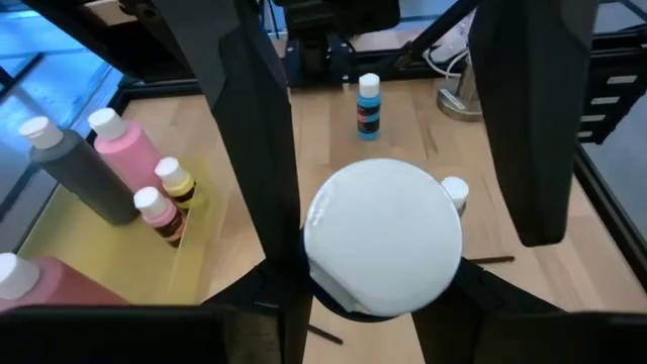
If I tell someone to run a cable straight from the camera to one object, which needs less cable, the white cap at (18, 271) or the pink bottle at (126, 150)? the white cap
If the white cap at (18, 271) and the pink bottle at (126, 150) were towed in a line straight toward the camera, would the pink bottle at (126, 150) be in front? no
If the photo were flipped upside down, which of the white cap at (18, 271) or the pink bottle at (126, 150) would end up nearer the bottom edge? the pink bottle
